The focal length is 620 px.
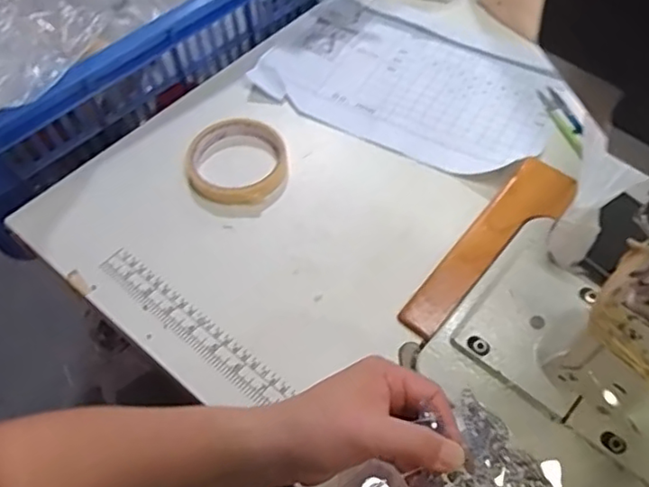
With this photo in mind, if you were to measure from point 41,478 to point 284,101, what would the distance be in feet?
1.324

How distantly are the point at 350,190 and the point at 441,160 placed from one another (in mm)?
89

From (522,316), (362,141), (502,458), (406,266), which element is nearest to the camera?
(502,458)

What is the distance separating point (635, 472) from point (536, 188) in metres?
0.237

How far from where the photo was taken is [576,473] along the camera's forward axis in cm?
40.7

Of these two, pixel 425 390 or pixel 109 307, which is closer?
pixel 425 390

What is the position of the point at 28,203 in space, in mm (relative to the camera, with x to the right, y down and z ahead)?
(-257, -34, 566)

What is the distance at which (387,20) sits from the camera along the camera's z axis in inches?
27.05

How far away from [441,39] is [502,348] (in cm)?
37.5

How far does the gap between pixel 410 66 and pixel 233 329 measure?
13.37 inches

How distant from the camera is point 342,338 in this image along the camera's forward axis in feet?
1.562

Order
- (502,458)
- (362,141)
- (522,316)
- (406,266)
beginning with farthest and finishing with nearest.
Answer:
1. (362,141)
2. (406,266)
3. (522,316)
4. (502,458)

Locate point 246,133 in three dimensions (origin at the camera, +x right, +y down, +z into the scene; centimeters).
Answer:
(-7.1, -10.2, 59.0)

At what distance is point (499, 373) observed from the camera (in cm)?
44.0

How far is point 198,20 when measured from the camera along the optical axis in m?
0.632

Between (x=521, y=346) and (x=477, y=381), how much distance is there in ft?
0.137

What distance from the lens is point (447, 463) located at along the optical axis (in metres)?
0.329

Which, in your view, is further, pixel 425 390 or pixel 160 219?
pixel 160 219

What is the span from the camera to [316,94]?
62.4 centimetres

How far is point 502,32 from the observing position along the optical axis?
675 mm

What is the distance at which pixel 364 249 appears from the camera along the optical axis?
1.701 feet

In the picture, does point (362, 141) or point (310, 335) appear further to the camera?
point (362, 141)

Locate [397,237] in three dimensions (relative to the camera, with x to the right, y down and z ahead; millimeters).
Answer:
(62, -5, 519)
